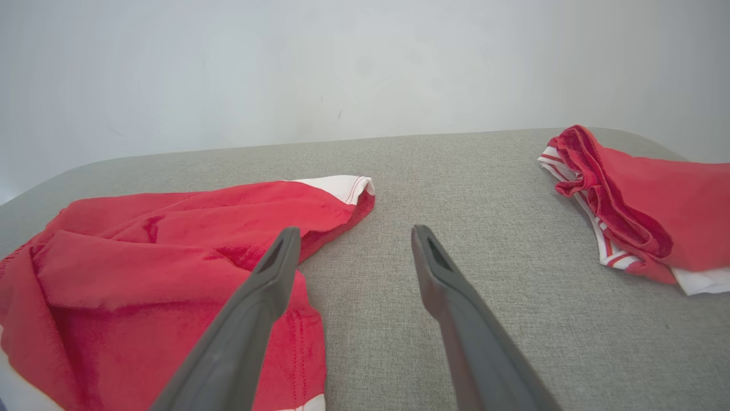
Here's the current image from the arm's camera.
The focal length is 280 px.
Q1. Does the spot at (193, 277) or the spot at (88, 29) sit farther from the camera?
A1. The spot at (88, 29).

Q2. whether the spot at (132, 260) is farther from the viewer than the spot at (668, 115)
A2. No.

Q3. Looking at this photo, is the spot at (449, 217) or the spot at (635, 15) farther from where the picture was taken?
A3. The spot at (635, 15).

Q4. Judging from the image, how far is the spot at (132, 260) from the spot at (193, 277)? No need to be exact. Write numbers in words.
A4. Five centimetres.

